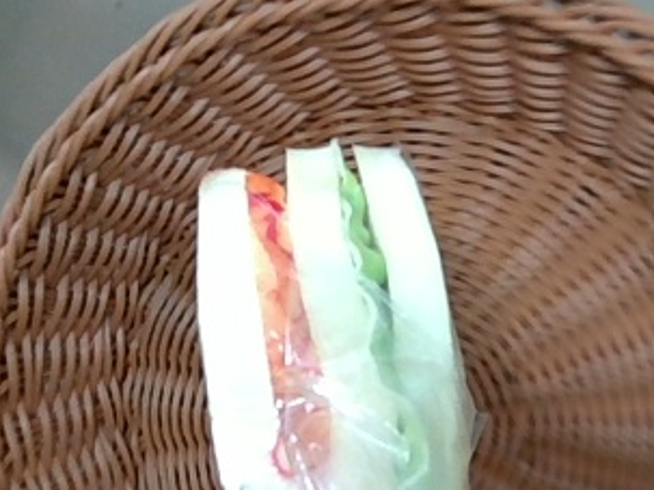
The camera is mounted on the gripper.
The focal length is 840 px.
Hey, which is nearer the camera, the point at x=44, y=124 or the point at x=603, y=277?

the point at x=603, y=277

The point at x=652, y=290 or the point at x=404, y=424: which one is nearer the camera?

the point at x=404, y=424

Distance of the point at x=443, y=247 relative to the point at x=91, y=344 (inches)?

approximately 5.2 in

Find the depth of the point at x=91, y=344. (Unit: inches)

approximately 12.3 in

